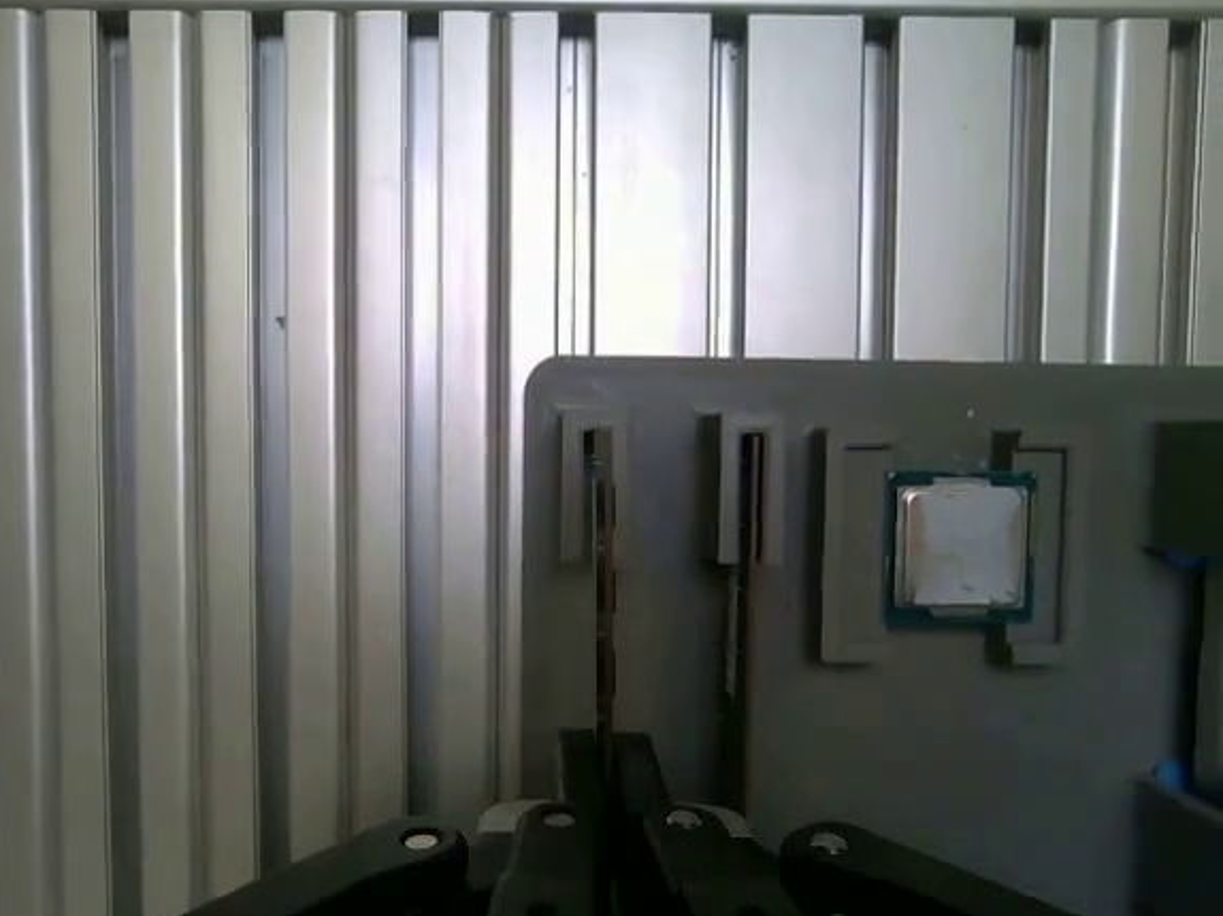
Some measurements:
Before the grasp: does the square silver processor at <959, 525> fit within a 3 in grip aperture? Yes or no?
yes
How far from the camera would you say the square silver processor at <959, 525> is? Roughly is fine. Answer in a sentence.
I'd say 8 in.
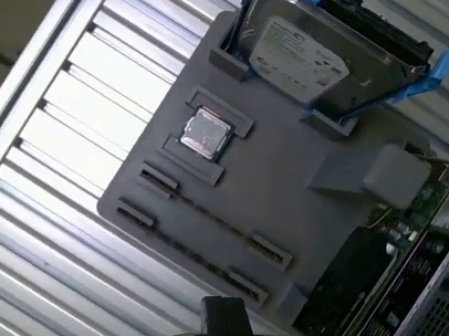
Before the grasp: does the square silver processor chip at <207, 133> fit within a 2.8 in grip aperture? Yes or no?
yes
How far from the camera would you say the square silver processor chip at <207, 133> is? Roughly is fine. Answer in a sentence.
I'd say 14 in.
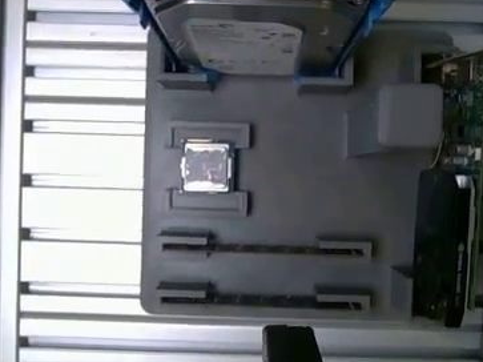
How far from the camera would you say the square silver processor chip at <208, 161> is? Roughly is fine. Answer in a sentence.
I'd say 14 in.
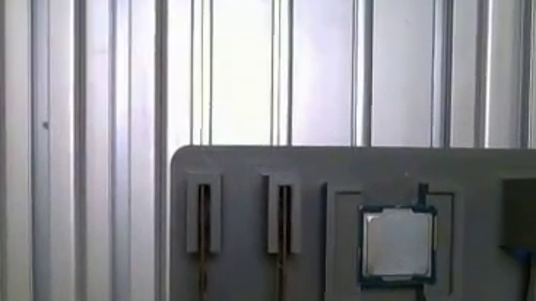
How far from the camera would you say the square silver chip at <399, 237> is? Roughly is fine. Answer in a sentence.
I'd say 10 in.
